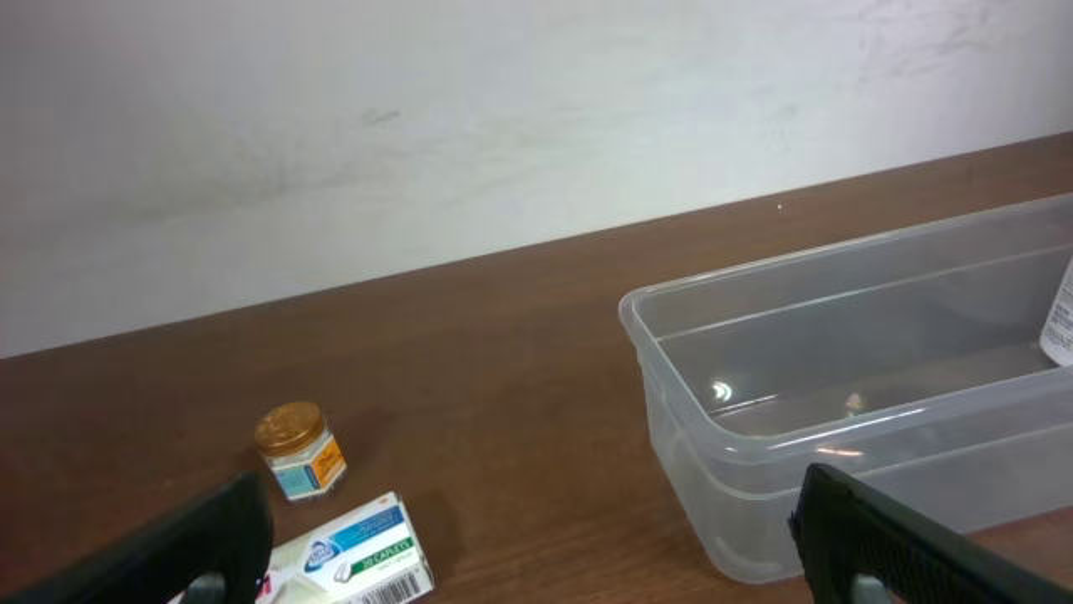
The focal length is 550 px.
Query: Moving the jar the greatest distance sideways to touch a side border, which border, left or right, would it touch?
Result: right
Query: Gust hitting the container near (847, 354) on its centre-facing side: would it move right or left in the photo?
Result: right
